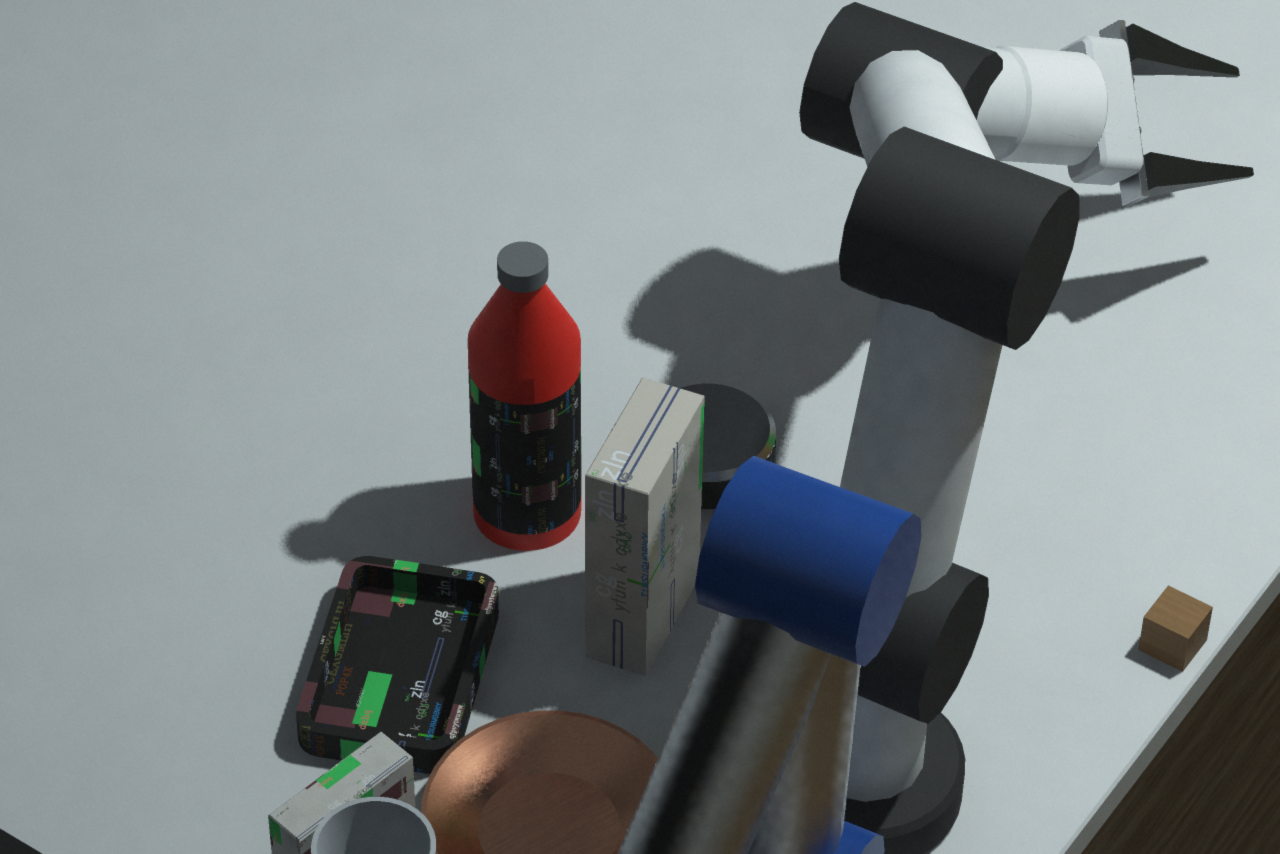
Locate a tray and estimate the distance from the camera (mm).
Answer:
(398,659), 2290 mm

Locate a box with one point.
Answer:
(643, 525)

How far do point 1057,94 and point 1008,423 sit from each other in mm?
216

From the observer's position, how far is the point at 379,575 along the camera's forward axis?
2.321m

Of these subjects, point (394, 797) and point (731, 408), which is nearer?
point (394, 797)

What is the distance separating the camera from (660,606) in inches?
89.37

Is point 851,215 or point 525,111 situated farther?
point 525,111

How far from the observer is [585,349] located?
2.479 metres

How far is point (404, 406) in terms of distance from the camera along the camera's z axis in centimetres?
244.1

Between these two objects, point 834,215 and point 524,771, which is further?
point 834,215

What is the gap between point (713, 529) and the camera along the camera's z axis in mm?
1851

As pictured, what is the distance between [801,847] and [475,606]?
1.319 ft

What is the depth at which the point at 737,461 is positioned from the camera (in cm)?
236.2

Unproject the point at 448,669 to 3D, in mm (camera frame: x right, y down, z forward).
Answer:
(-115, 146, 2285)

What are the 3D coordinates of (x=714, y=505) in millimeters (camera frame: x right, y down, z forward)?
(46, 49, 2372)

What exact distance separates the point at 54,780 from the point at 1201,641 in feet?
2.265

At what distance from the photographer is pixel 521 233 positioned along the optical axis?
2.555m

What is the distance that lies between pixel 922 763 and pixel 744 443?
276mm

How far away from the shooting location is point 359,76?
2664 millimetres
